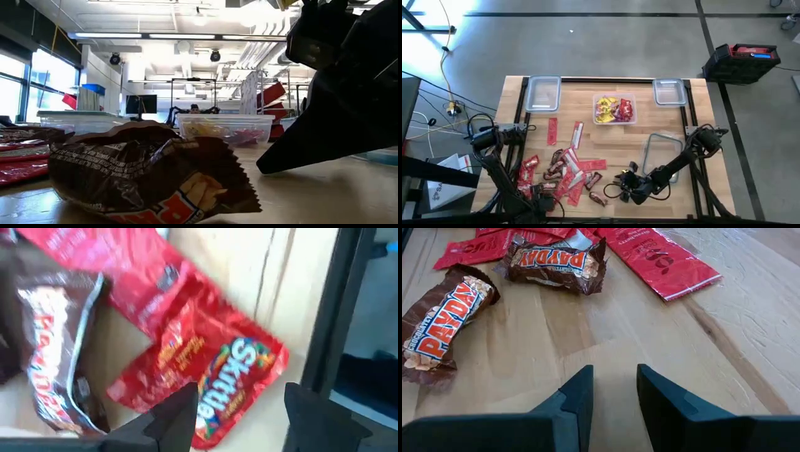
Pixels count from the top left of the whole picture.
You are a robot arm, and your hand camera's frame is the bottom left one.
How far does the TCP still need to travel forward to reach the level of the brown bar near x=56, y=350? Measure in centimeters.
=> About 0.8 cm
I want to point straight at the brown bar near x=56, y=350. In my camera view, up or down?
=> Up
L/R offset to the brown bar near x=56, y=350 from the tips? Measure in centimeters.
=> 9.4 cm left
